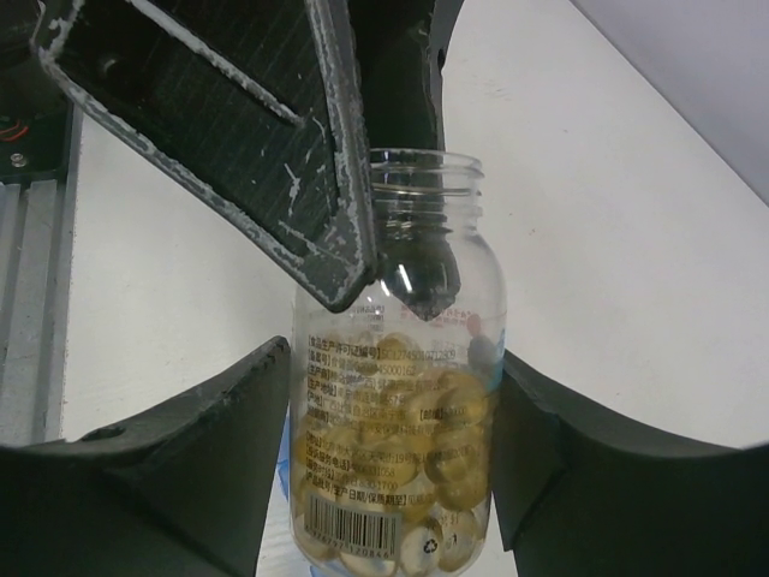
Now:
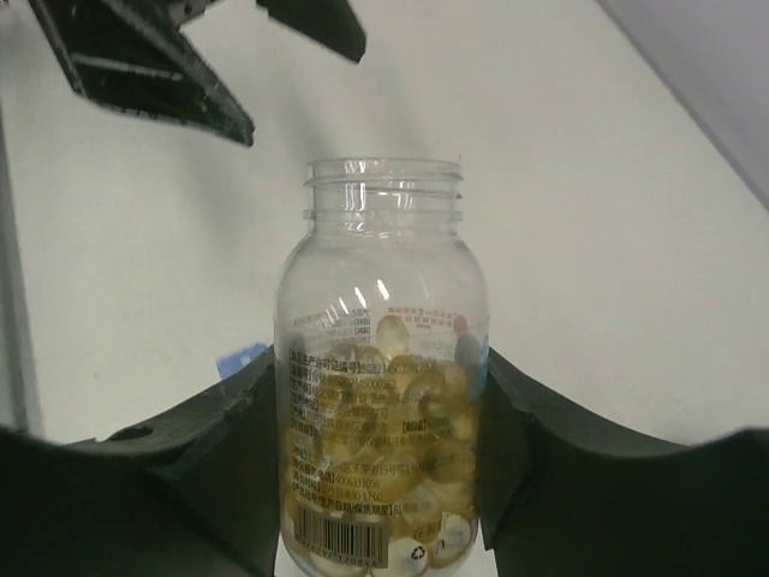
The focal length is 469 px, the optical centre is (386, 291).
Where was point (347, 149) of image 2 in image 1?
hidden
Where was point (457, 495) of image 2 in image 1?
moved
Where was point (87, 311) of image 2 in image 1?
[128, 351]
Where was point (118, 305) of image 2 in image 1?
[162, 348]
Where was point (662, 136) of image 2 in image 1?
[747, 224]
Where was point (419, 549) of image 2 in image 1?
moved
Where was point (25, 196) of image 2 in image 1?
[87, 227]
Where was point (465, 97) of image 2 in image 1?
[539, 170]
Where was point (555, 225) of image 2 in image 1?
[639, 306]
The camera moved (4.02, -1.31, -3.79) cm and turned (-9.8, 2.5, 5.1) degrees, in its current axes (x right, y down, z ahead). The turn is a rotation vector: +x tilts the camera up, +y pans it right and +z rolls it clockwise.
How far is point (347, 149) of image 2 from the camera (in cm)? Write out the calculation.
In image 1: hidden, so can't triangulate
Depth by eye ≈ 47.4 cm
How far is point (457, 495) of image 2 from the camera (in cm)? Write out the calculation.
In image 1: it moved, so can't triangulate
Depth by eye ≈ 10.1 cm
